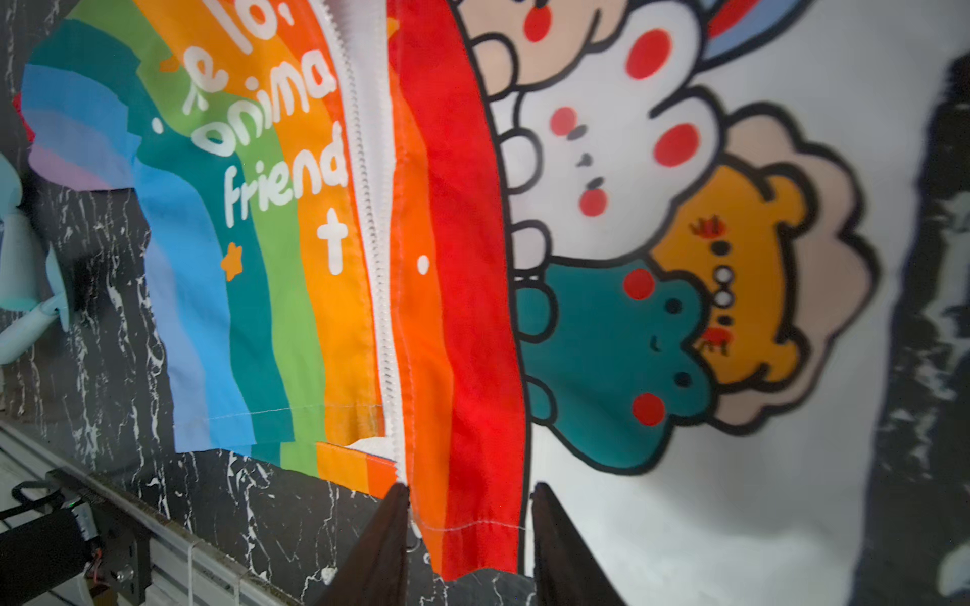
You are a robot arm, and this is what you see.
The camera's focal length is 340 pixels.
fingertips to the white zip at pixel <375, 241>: 11.6 centimetres
